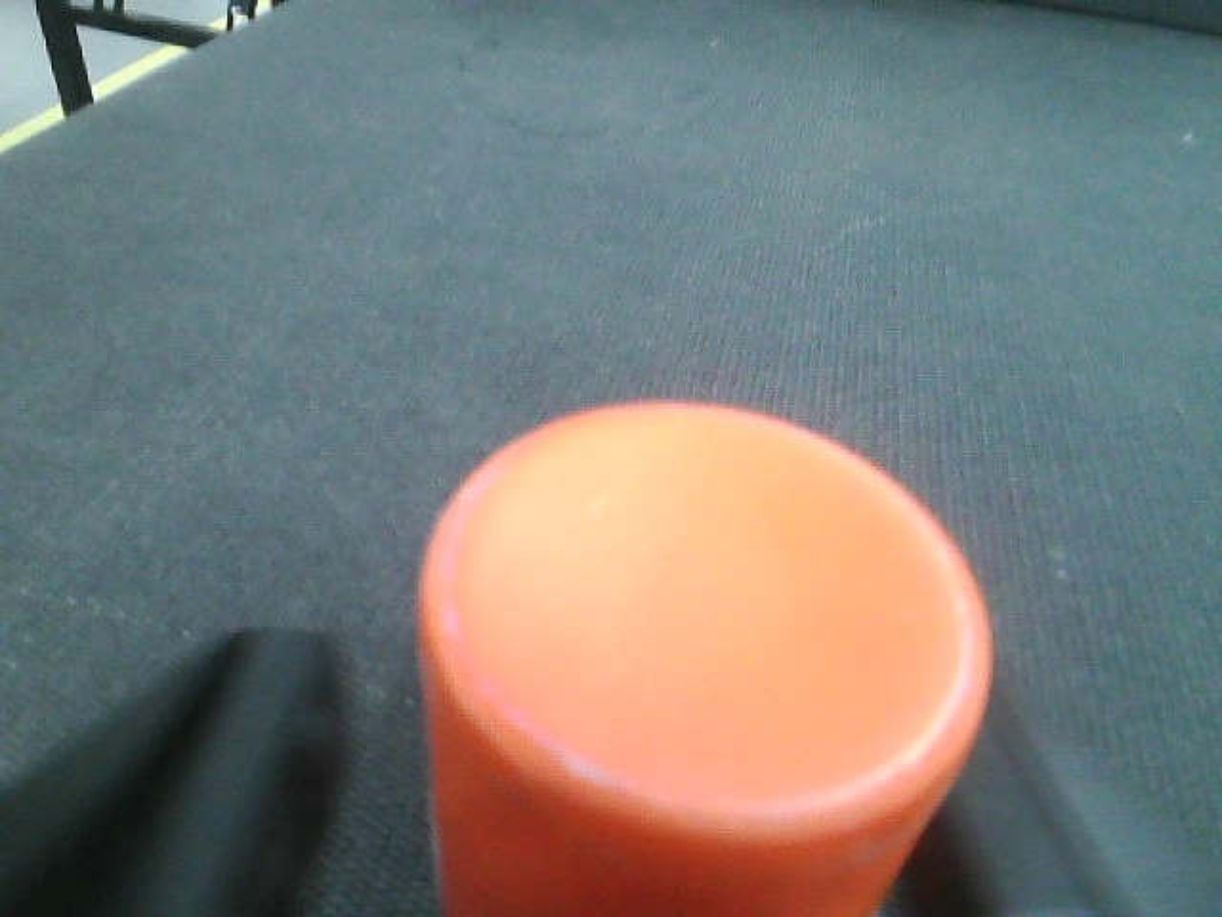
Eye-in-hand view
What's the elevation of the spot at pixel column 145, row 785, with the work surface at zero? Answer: 5.5 cm
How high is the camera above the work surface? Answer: 12.8 cm
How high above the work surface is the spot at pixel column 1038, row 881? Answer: 5.9 cm
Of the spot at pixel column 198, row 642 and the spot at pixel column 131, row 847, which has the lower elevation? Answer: The spot at pixel column 198, row 642
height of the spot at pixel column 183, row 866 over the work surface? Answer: 5.8 cm
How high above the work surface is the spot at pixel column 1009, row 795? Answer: 5.6 cm
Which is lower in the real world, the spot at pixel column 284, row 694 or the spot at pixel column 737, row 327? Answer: The spot at pixel column 737, row 327
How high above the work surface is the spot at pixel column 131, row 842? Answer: 5.7 cm
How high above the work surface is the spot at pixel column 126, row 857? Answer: 5.7 cm
